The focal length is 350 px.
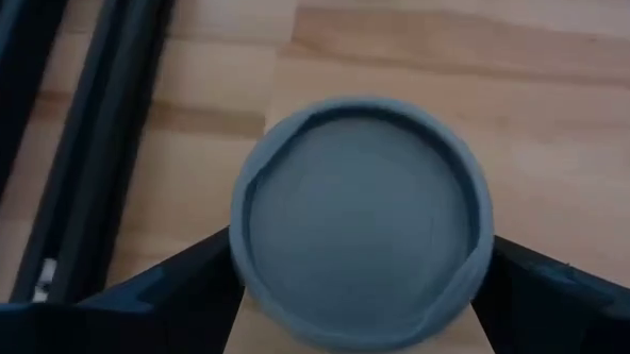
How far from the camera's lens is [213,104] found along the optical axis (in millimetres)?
163

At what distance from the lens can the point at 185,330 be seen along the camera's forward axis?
0.067 m

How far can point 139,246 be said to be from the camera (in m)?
0.148

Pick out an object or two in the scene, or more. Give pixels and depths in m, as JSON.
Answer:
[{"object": "black frame rail", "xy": [81, 148], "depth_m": 0.145}, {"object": "grey-topped can", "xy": [359, 216], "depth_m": 0.089}]

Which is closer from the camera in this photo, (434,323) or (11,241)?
(434,323)

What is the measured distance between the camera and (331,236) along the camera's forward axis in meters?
0.088

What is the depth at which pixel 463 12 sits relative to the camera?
16.9 centimetres

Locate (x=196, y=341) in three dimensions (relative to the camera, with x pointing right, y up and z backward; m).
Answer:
(-0.025, -0.034, -0.072)

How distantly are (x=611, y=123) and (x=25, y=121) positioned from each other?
10.37 inches

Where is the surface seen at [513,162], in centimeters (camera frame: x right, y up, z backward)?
(8.8, 0.7, -14.9)

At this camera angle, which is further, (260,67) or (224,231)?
(260,67)

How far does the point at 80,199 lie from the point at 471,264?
14.6cm

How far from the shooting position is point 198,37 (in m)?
0.173

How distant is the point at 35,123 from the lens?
0.529 ft

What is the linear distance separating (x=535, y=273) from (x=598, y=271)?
0.098m

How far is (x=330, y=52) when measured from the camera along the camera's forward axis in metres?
0.167

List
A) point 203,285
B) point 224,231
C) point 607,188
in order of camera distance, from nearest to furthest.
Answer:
point 203,285
point 224,231
point 607,188
